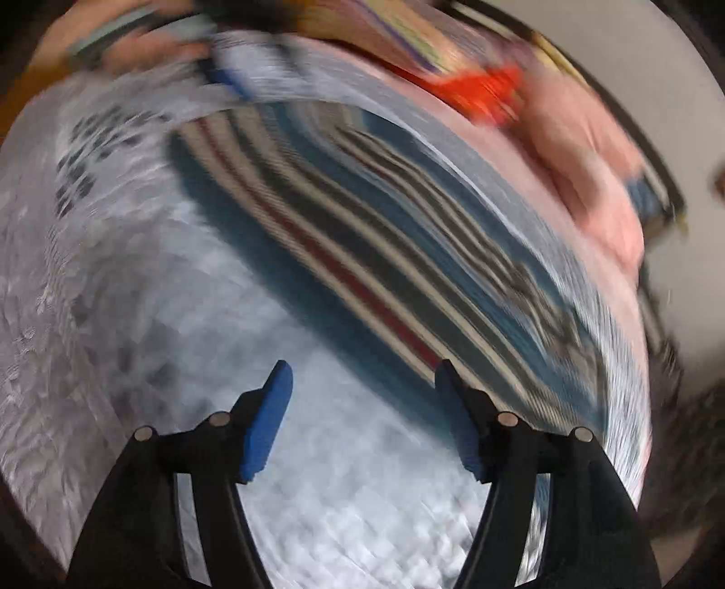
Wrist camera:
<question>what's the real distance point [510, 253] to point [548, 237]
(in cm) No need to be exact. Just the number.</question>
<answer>21</answer>
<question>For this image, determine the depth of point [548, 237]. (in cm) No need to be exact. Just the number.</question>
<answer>43</answer>
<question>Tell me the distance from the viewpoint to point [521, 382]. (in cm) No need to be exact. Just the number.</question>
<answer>21</answer>
